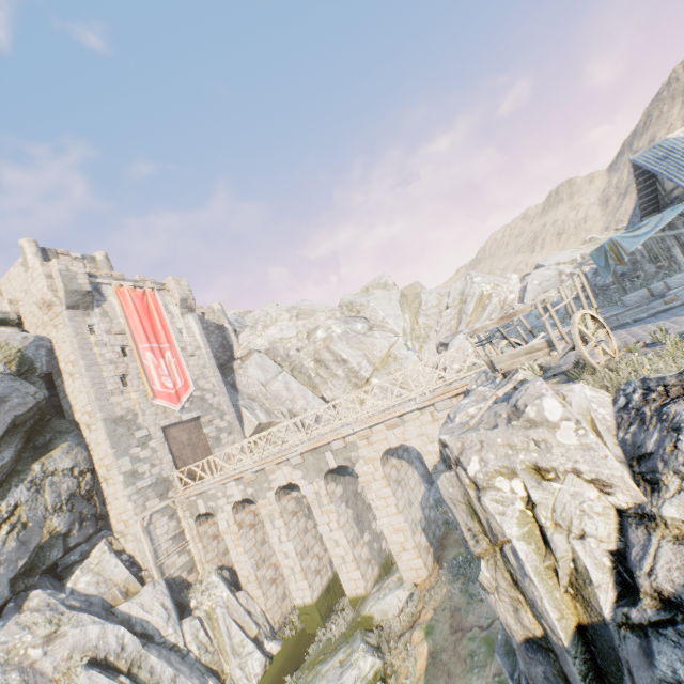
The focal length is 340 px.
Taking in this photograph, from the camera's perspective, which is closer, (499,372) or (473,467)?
(473,467)

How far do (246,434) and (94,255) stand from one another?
1912cm

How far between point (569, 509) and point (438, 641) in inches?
407

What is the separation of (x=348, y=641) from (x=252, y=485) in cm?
760

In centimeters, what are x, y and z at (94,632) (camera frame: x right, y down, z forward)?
(-940, 1102, 1299)

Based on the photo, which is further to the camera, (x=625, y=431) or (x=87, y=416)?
(x=87, y=416)

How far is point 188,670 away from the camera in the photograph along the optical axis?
45.5ft

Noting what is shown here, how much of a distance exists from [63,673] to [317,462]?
11.1 m

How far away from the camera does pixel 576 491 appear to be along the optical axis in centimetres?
356

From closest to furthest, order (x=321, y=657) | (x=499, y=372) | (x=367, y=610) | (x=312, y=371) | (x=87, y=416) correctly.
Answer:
(x=499, y=372), (x=321, y=657), (x=367, y=610), (x=87, y=416), (x=312, y=371)

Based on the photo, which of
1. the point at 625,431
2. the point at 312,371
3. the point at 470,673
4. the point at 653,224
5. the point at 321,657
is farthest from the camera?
the point at 312,371

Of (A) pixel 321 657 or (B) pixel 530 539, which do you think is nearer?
(B) pixel 530 539

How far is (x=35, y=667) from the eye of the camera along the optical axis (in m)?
11.8

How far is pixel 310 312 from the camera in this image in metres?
40.0

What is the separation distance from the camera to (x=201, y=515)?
19.5 metres

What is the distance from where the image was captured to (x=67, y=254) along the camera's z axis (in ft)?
84.9

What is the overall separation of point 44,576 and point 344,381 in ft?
75.0

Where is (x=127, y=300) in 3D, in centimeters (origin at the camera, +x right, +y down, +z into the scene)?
(-1385, -266, 2211)

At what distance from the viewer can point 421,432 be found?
1359cm

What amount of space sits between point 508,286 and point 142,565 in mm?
33607

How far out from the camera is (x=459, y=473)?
16.5 ft

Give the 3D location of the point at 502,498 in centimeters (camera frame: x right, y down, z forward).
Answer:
(197, 192, 419)

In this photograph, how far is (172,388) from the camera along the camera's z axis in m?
22.0
